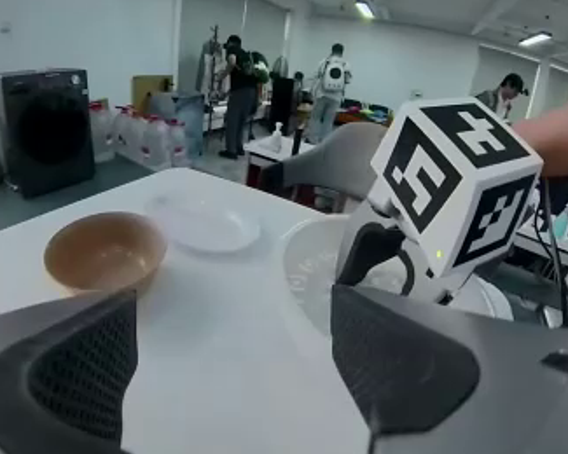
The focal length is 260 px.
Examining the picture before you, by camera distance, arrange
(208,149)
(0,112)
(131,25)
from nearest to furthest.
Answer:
(0,112)
(131,25)
(208,149)

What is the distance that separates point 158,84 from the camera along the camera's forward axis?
9.663ft

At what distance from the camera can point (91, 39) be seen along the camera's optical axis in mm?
1912

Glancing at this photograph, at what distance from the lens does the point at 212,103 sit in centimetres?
388.7

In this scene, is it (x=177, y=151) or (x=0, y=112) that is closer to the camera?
(x=0, y=112)

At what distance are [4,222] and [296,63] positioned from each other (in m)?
6.050

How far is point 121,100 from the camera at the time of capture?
102.96 inches

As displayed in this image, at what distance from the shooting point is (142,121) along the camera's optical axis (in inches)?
84.26

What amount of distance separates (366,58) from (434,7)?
1.805m

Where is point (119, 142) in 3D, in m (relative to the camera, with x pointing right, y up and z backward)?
(-1.654, 0.802, -2.262)

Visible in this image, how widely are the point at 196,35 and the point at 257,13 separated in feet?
5.700

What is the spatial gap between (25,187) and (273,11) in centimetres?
546.5

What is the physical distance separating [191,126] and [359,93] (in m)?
4.208

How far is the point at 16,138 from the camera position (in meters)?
1.176

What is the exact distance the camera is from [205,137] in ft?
12.878

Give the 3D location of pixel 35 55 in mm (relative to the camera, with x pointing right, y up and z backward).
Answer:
(-2370, 1534, -1510)

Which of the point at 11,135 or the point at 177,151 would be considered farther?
the point at 177,151

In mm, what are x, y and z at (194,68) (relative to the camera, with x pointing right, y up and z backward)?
(-1329, 2383, -3396)

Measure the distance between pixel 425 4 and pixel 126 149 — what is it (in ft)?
18.990

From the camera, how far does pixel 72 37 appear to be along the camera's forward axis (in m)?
1.729

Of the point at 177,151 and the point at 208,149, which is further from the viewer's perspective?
the point at 208,149

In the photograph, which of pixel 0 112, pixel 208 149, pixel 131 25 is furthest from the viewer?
pixel 208 149

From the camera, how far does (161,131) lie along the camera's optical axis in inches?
86.90
